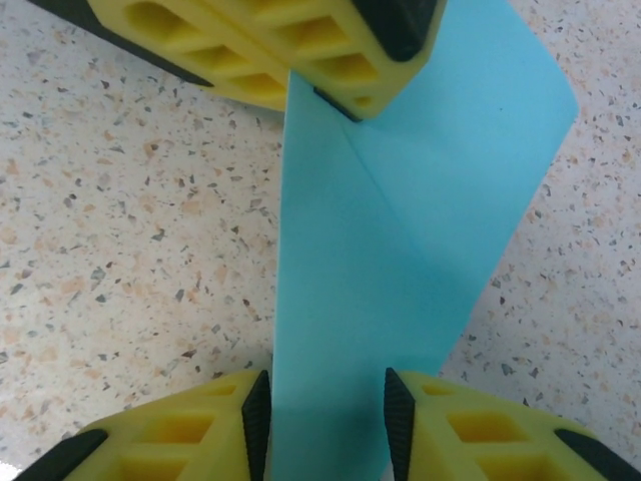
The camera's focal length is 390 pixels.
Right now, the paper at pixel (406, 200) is 5.8 cm from the gripper tips.
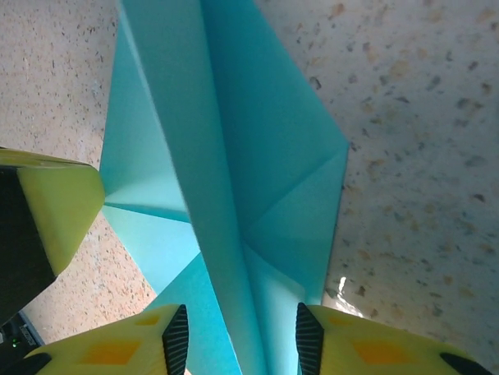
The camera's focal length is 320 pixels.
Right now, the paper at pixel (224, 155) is 5.7 cm from the gripper tips.
